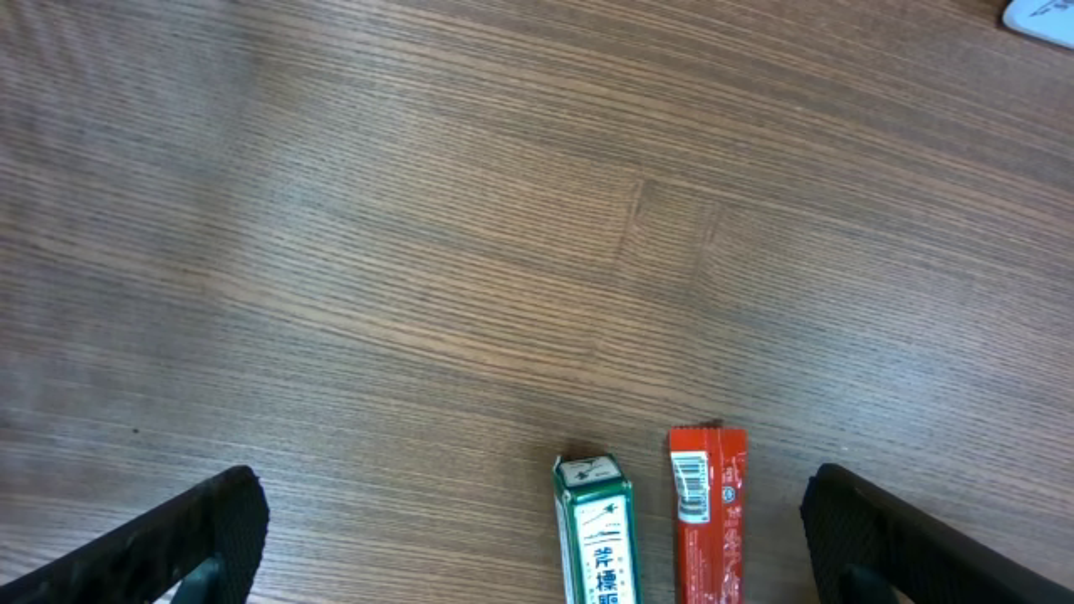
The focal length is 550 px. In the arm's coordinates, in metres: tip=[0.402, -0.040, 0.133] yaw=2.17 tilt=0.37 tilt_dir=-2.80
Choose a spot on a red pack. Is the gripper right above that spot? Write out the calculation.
Red pack: at (707, 447)
Spot straight below the gripper: (503, 348)
Offset right in the picture: about 0.093 m
Offset up in the picture: about -0.045 m
Picture right, in the arm's axes = (cos(yaw), sin(yaw)) = (cos(2.17), sin(2.17)) = (-0.564, 0.826)
Picture up, in the arm's axes = (-sin(yaw), cos(yaw)) = (-0.826, -0.564)
Move = offset right * picture right + offset up * picture up = 0.093 * (-0.564, 0.826) + (-0.045) * (-0.826, -0.564) = (-0.015, 0.102) m
New position = tip + move = (0.402, -0.040) + (-0.015, 0.102) = (0.387, 0.062) m
Length of the move = sqrt((-0.015)^2 + 0.102^2) = 0.103 m
Lined up (within 0.02 m)? 0.103 >= 0.02, so no
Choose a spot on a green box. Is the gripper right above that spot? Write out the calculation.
Green box: at (594, 492)
Spot straight below the gripper: (503, 348)
Offset right in the picture: about 0.036 m
Offset up in the picture: about -0.055 m
Picture right, in the arm's axes = (cos(yaw), sin(yaw)) = (cos(2.17), sin(2.17)) = (-0.564, 0.826)
Picture up, in the arm's axes = (-sin(yaw), cos(yaw)) = (-0.826, -0.564)
Move = offset right * picture right + offset up * picture up = 0.036 * (-0.564, 0.826) + (-0.055) * (-0.826, -0.564) = (0.025, 0.061) m
New position = tip + move = (0.402, -0.040) + (0.025, 0.061) = (0.427, 0.021) m
Length of the move = sqrt(0.025^2 + 0.061^2) = 0.066 m
Lined up (within 0.02 m)? 0.066 >= 0.02, so no
